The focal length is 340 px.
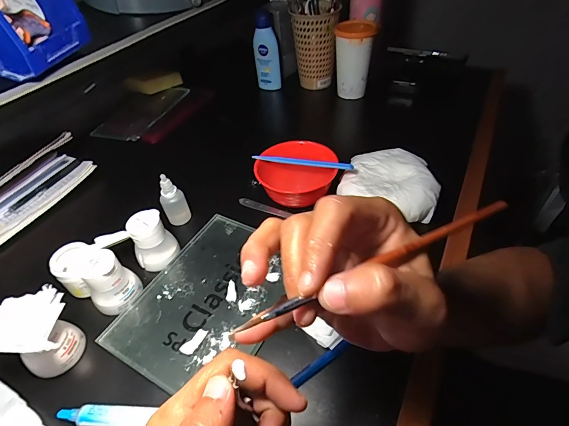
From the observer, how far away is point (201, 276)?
15.21 inches

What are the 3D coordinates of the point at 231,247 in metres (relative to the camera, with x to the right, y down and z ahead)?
(-0.066, 0.043, 0.419)

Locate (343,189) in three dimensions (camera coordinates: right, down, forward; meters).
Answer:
(0.077, -0.030, 0.439)

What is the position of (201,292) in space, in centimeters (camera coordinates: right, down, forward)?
(-9.2, 8.8, 37.2)

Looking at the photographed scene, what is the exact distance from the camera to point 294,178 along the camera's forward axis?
46.7 cm

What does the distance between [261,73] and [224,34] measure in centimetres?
11.0

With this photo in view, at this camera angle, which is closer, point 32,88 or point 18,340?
point 18,340

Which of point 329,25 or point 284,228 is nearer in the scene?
point 284,228

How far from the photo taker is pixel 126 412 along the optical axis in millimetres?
288

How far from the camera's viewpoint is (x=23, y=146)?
0.562 metres

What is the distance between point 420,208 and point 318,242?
28.5 centimetres

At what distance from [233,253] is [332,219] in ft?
0.857

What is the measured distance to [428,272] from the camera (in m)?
0.182

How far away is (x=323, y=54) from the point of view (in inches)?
26.06

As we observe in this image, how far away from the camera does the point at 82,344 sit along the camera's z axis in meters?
0.339

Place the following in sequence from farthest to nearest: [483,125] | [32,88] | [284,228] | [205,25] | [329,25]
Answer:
[483,125], [205,25], [329,25], [32,88], [284,228]

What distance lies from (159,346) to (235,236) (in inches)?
6.09

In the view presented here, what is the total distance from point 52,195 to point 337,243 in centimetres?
50.8

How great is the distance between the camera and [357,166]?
0.460m

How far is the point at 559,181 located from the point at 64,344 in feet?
3.652

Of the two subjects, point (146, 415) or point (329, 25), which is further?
point (329, 25)

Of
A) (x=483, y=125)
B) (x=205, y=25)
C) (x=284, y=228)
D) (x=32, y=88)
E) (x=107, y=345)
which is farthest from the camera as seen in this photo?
(x=483, y=125)

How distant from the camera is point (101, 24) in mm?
561
